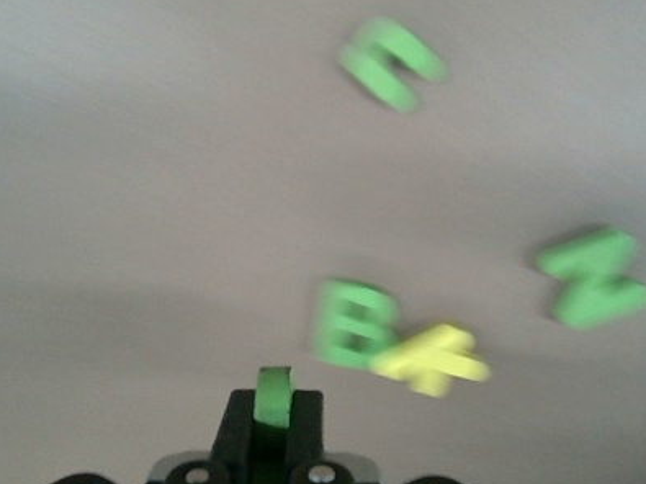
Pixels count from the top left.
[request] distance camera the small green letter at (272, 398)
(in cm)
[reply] Around 15.1 cm.
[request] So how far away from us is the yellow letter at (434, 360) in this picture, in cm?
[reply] Around 23.5 cm.
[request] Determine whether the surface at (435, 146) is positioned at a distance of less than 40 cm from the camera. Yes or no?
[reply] Yes.
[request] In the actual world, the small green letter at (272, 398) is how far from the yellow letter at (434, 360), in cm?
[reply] Around 9.9 cm.
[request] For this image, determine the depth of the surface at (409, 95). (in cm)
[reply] Around 22.3 cm.
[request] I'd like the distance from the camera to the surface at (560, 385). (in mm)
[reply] Around 245 mm.
